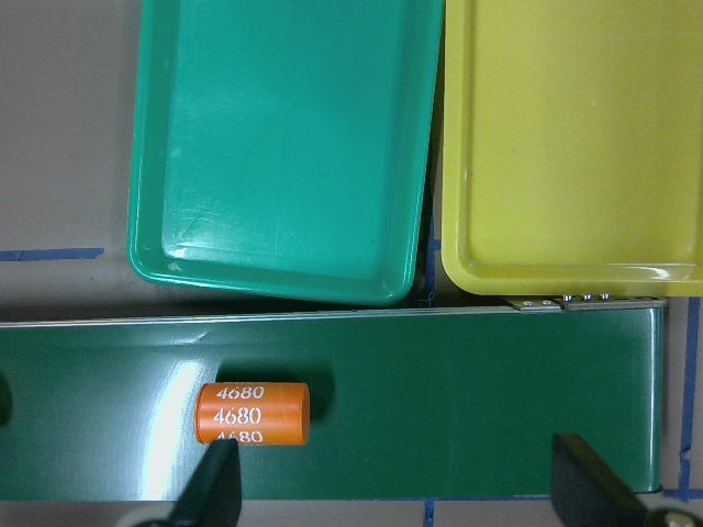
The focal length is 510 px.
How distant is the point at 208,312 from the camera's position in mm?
476

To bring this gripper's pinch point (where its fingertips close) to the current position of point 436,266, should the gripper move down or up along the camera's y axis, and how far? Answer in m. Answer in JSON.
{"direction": "up", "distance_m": 0.055}

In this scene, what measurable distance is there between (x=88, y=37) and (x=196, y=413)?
34.6 cm

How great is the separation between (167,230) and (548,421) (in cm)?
36.4

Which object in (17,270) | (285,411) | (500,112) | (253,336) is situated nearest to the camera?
(285,411)

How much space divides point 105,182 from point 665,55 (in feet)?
1.663

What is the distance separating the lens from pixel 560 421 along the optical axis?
400 millimetres

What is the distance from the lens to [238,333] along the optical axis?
40.6cm

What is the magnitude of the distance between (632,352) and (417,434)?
0.581 feet

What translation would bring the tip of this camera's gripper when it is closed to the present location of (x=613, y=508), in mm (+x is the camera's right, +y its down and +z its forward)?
(44, -4, -50)

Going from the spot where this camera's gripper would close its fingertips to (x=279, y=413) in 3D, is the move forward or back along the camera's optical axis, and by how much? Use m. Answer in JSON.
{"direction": "forward", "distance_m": 0.220}

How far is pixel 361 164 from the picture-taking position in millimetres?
455

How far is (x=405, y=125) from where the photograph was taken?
1.456 ft

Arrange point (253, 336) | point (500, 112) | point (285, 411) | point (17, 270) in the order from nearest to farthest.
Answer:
point (285, 411)
point (253, 336)
point (500, 112)
point (17, 270)

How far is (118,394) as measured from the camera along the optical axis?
1.359ft

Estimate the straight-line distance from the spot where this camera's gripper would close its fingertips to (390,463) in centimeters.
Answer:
27.1

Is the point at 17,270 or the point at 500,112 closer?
the point at 500,112

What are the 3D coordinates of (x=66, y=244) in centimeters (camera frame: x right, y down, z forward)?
(-26.8, -1.8, 47.6)

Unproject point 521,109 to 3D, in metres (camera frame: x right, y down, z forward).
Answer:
(0.146, -0.135, 0.445)

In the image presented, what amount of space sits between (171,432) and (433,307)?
0.238 meters

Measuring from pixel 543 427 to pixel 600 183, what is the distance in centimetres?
21.6

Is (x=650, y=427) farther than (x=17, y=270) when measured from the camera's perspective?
No

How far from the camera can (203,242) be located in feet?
1.533

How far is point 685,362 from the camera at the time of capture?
0.461m

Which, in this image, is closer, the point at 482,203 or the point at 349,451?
the point at 349,451

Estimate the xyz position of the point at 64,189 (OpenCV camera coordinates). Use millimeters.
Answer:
(-268, -69, 472)

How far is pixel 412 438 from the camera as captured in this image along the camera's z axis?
407 millimetres
